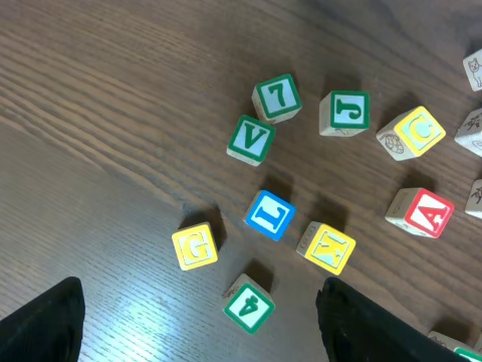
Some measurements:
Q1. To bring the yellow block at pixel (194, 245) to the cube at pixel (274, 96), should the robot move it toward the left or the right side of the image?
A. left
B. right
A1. B

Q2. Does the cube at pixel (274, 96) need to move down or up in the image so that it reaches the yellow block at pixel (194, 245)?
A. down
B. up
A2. A

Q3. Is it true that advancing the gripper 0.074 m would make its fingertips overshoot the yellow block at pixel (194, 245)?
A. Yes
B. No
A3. B

